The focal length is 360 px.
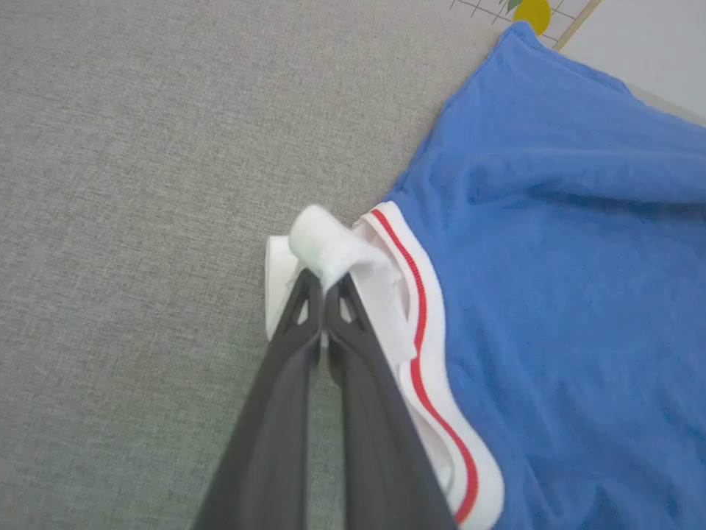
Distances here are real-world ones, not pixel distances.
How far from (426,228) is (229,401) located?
0.112m

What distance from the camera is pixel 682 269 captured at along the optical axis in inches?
8.56

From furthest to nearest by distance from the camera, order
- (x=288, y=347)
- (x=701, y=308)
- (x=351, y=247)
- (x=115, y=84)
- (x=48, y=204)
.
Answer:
(x=701, y=308) > (x=115, y=84) > (x=48, y=204) > (x=351, y=247) > (x=288, y=347)

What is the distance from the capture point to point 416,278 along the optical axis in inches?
6.01

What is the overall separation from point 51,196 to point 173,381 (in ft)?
0.312

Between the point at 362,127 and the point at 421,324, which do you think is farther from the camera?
the point at 362,127

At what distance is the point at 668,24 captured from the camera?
90.4cm

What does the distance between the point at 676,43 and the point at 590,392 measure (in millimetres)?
1231

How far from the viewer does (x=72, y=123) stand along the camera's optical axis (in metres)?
0.150

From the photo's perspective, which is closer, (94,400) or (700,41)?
(94,400)

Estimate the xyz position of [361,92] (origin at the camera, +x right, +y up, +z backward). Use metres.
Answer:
(0.005, 0.106, -0.216)

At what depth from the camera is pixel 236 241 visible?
0.152 meters

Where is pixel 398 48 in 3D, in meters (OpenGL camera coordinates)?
(0.032, 0.156, -0.253)

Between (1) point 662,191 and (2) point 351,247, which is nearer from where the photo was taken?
(2) point 351,247

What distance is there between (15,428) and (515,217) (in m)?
0.233

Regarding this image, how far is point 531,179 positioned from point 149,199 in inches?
7.44

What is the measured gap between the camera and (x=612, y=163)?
21.0 cm

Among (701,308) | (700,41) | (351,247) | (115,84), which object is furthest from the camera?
(700,41)

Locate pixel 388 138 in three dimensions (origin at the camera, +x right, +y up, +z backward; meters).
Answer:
(0.020, 0.073, -0.206)

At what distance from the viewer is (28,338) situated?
11.4 cm

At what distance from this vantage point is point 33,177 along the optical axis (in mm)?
135

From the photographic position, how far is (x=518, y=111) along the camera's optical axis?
0.798 ft

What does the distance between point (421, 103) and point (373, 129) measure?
1.83 inches
